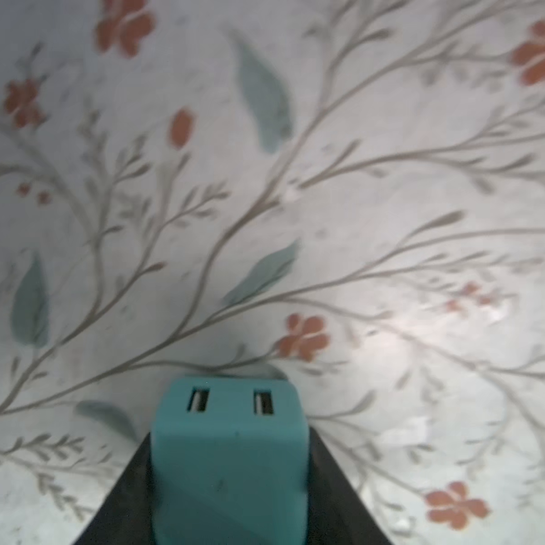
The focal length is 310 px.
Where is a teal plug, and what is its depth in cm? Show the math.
Location: (230, 434)
Edge pixels: (151, 460), (309, 460)
Size in the image = 309 - 151 = 158 px
Real size ≈ 4.0 cm
Depth = focal length * real size / size in the image = 310 * 4.0 / 158 = 7.8 cm
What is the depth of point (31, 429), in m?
0.11
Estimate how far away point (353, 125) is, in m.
0.08
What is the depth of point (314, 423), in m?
0.10
